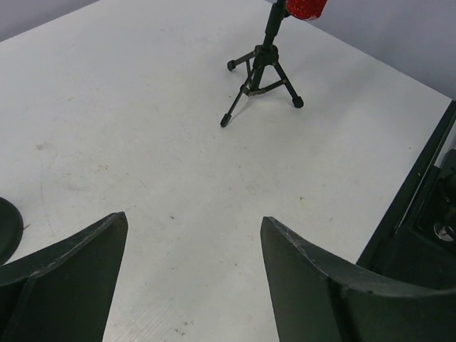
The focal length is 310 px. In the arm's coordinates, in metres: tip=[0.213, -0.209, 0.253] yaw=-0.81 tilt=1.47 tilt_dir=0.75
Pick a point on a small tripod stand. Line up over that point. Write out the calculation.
Small tripod stand: at (265, 53)
Where the gripper would land: (177, 319)
Offset right in the picture ≈ 0.109 m
Offset up in the picture ≈ 0.361 m
Picture right, in the arm's axes = (cos(yaw), sin(yaw)) = (cos(-0.81), sin(-0.81)) = (0.689, -0.724)
Picture up, in the arm's axes = (-sin(yaw), cos(yaw)) = (0.724, 0.689)
Move = offset right × picture right + offset up × picture up = 0.109 × (0.689, -0.724) + 0.361 × (0.724, 0.689) = (0.336, 0.170) m
Goal = tip + move = (0.213, -0.209) + (0.336, 0.170) = (0.549, -0.039) m
Distance to move = √(0.336² + 0.170²) = 0.377 m
Lined up before the move (within 0.02 m)? 0.377 ≥ 0.02, so no
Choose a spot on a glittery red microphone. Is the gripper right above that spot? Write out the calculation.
Glittery red microphone: at (297, 5)
Where the gripper would land: (177, 319)
Offset right in the picture ≈ 0.103 m
Offset up in the picture ≈ 0.272 m
Picture right, in the arm's axes = (cos(yaw), sin(yaw)) = (cos(-0.81), sin(-0.81)) = (0.689, -0.724)
Picture up, in the arm's axes = (-sin(yaw), cos(yaw)) = (0.724, 0.689)
Move = offset right × picture right + offset up × picture up = 0.103 × (0.689, -0.724) + 0.272 × (0.724, 0.689) = (0.268, 0.113) m
Goal = tip + move = (0.213, -0.209) + (0.268, 0.113) = (0.481, -0.096) m
Distance to move = √(0.268² + 0.113²) = 0.291 m
Lined up (within 0.02 m)? 0.291 ≥ 0.02, so no
